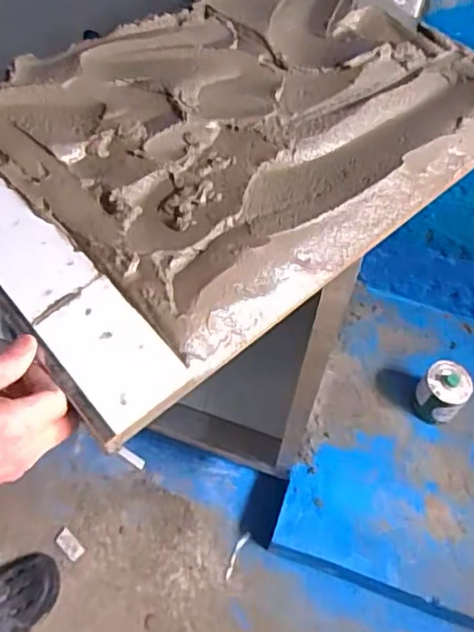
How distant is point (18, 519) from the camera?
4.172ft

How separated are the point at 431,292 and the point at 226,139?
0.99m

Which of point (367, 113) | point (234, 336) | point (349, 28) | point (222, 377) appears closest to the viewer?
point (234, 336)

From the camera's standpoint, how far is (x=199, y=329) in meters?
0.46

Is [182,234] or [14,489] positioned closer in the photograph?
[182,234]

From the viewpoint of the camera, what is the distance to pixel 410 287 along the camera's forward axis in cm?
144.5

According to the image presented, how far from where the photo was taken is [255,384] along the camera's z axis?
1145mm

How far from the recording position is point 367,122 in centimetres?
58.7

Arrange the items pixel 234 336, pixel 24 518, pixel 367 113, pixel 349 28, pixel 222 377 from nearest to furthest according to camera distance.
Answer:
pixel 234 336 < pixel 367 113 < pixel 349 28 < pixel 222 377 < pixel 24 518

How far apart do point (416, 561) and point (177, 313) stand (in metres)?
0.96

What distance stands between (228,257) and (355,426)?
95.0 cm

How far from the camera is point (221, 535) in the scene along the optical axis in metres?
1.31

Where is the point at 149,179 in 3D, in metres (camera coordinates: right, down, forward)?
(-0.079, -0.125, 0.538)

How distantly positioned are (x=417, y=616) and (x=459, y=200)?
0.83 metres

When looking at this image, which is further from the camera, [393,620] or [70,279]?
[393,620]

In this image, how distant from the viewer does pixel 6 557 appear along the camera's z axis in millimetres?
1257

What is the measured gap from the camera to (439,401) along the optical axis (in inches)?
49.43

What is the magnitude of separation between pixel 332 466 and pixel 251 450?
0.22 metres

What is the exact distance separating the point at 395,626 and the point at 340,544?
0.20m

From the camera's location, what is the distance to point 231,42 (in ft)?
2.08

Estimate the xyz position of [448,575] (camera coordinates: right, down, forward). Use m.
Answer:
(0.402, 0.491, 1.192)

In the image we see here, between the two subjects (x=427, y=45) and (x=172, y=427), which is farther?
(x=172, y=427)

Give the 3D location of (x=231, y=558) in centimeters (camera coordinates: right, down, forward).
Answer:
(-1.1, 49.9, 129.4)
